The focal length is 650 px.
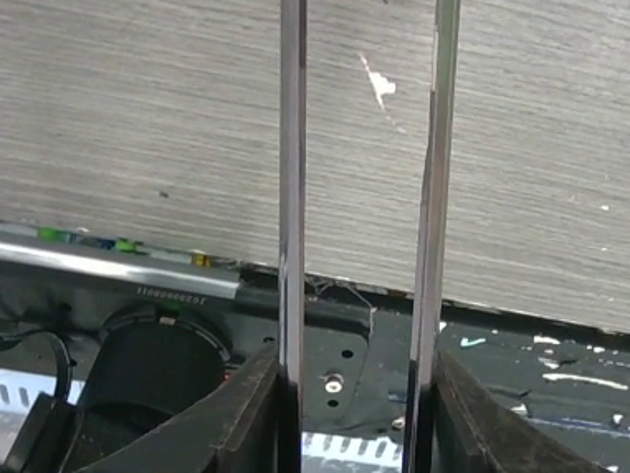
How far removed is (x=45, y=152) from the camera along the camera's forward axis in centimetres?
28.4

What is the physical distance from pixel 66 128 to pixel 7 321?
118mm

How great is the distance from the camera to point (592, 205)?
0.909 feet

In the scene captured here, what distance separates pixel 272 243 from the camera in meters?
0.304

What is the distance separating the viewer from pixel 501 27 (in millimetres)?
236

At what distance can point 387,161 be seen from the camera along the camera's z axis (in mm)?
273

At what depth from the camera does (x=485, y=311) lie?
32.4cm

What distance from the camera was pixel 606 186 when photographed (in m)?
0.270

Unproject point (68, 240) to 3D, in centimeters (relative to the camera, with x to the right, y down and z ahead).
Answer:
(-11.4, 0.2, 31.2)

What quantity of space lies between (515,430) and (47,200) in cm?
25.9

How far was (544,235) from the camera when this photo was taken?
0.288 m

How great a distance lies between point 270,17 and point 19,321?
20.3 centimetres

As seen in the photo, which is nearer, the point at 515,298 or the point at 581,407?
the point at 515,298

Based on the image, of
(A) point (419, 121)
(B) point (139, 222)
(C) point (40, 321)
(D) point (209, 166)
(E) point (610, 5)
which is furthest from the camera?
(C) point (40, 321)

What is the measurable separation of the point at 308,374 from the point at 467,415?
25.6 cm

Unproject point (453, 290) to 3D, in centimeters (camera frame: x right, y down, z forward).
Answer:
(6.8, 2.6, 31.1)

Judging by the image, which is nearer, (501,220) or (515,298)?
(501,220)

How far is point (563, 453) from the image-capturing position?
3.21 inches

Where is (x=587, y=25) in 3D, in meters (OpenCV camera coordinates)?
(0.099, -0.076, 0.233)

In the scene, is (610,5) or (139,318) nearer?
(610,5)

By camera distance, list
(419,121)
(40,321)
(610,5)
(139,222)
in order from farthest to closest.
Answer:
1. (40,321)
2. (139,222)
3. (419,121)
4. (610,5)

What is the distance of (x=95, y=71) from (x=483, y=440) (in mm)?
224

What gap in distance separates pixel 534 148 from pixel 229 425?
0.208m
